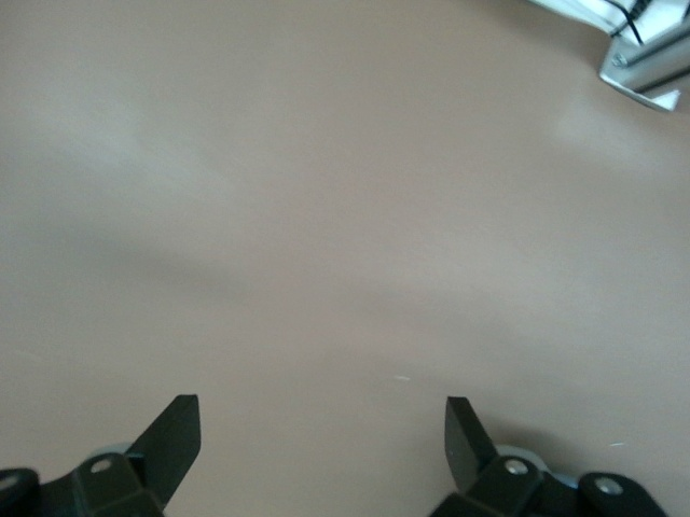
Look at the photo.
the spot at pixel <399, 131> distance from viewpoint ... 15.4 inches
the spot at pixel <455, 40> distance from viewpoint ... 15.2 inches
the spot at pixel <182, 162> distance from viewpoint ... 14.8 inches
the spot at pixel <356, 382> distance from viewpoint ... 16.0 inches
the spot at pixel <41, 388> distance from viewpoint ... 14.9 inches
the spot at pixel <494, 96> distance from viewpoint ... 15.5 inches
